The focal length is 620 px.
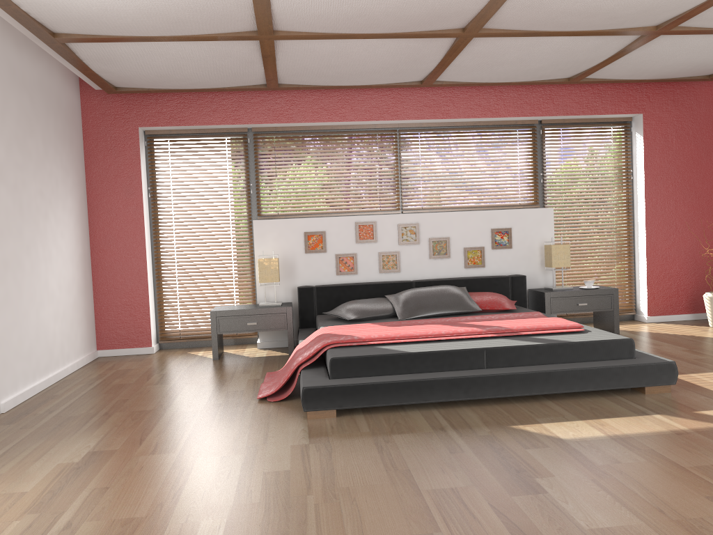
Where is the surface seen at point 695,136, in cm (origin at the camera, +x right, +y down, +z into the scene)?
(342, -133, 624)

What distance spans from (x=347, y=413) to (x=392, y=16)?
2384mm

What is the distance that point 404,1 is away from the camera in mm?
3506

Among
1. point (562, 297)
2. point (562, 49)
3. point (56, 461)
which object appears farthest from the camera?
point (562, 297)

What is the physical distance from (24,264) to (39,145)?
970 millimetres

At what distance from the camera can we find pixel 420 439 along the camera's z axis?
300 cm

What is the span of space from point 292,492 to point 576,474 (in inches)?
44.7

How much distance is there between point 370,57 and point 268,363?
2529mm

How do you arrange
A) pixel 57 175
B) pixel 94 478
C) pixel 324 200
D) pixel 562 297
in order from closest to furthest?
pixel 94 478
pixel 57 175
pixel 562 297
pixel 324 200

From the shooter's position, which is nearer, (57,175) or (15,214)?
(15,214)

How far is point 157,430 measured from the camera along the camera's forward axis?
3343 millimetres

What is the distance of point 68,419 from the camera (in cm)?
363

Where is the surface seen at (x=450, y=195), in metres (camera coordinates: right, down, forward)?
(0.94, -0.72, 6.20)

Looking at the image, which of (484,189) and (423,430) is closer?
(423,430)

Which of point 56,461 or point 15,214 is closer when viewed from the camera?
point 56,461

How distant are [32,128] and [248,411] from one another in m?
2.71

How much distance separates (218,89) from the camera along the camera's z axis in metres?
5.48

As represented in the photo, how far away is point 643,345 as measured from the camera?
507cm

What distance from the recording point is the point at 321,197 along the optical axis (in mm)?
6068

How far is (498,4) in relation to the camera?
374 centimetres

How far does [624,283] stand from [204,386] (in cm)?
445

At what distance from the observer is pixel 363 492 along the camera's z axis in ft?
7.88

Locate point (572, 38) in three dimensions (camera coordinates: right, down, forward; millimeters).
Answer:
(1564, -1660, 4480)
